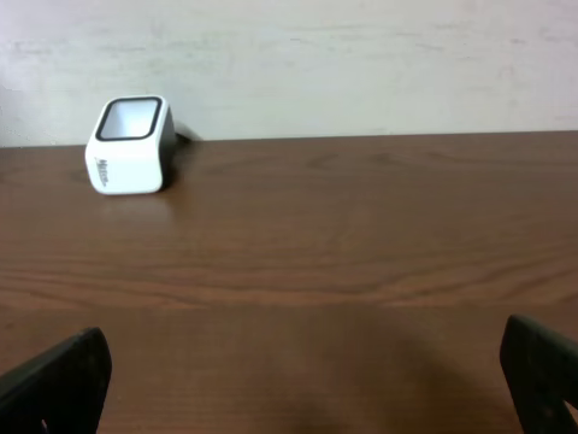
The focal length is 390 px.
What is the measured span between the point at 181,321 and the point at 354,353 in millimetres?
138

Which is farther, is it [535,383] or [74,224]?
[74,224]

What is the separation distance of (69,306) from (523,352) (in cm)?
34.4

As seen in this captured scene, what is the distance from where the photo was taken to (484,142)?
0.559 metres

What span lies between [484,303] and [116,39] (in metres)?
0.548

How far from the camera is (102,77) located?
0.561 metres

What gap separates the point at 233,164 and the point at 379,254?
0.260 meters

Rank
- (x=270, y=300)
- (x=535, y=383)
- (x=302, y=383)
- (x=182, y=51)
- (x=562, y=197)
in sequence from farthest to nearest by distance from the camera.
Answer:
(x=182, y=51) → (x=562, y=197) → (x=270, y=300) → (x=302, y=383) → (x=535, y=383)

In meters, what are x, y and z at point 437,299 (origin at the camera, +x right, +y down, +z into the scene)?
(0.121, 0.067, 0.315)

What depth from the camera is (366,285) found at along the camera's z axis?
334mm

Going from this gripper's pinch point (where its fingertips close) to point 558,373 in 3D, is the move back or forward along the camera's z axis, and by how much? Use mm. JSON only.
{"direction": "back", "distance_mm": 20}

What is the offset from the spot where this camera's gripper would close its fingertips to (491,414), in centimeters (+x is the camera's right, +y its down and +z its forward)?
(12.3, 8.7, 14.1)

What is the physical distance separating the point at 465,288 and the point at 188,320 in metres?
0.229

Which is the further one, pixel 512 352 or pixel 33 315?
pixel 33 315

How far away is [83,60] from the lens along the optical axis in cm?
54.9

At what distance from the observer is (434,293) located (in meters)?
0.322

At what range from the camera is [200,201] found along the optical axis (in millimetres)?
460

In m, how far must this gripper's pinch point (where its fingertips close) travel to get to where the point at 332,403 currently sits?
0.177

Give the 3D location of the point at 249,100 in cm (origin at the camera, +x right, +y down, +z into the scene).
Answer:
(-5.7, -17.0, 57.0)

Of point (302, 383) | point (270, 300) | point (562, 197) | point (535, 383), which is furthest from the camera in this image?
point (562, 197)

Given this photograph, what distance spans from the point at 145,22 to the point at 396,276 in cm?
45.7

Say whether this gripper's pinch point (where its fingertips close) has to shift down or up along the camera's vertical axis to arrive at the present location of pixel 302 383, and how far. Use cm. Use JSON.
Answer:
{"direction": "down", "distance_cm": 7.7}

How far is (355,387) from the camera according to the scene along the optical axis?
256mm

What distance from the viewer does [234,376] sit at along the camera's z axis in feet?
0.881

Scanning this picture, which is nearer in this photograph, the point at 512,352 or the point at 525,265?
the point at 512,352

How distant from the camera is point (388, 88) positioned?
553mm

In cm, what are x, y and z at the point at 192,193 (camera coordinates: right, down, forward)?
(-11.7, -2.9, 47.7)
